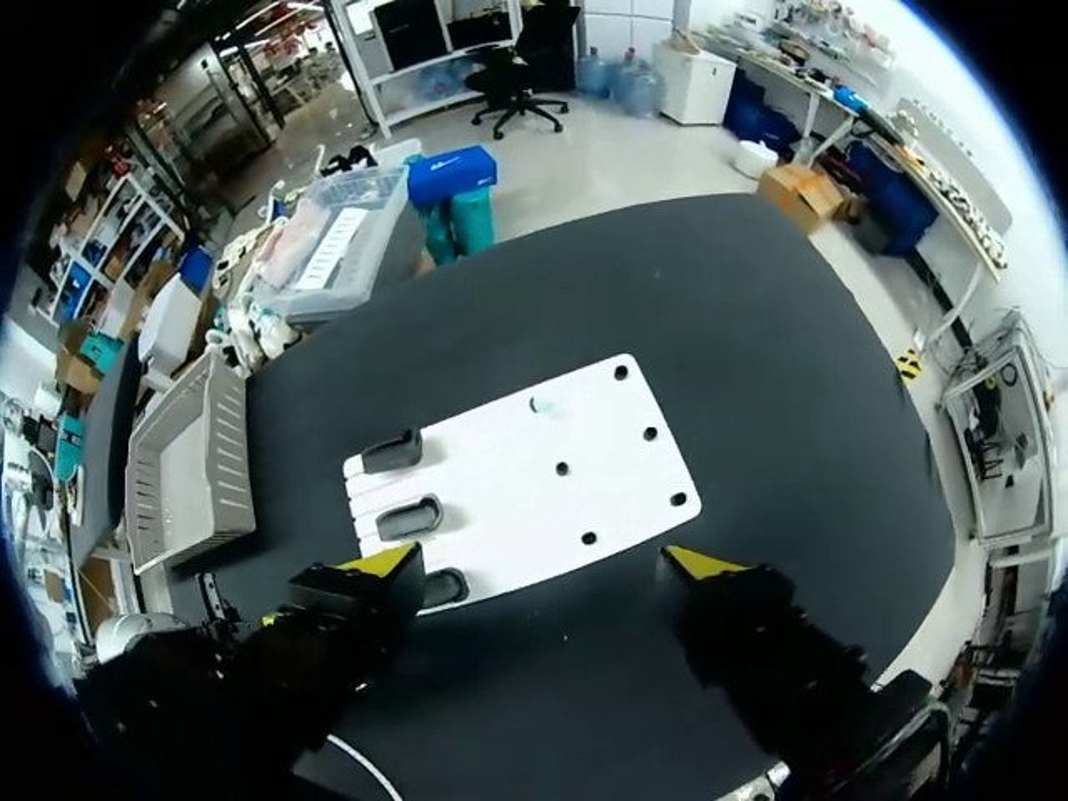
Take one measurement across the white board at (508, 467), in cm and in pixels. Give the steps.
True size ≈ 15.8 cm
Endpoints: (484, 406), (551, 577)
Size in the image = √((551 - 484)² + (577 - 406)²) = 184 px
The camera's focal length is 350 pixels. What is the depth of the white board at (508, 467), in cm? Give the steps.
Depth = focal length · true size / size in the image = 350 · 15.8 / 184 = 30.1 cm
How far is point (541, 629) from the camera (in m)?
0.256
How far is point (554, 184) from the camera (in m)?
1.499
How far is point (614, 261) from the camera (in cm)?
36.6
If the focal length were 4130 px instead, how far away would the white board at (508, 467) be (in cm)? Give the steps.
Depth = focal length · true size / size in the image = 4130 · 15.8 / 184 = 354.6 cm
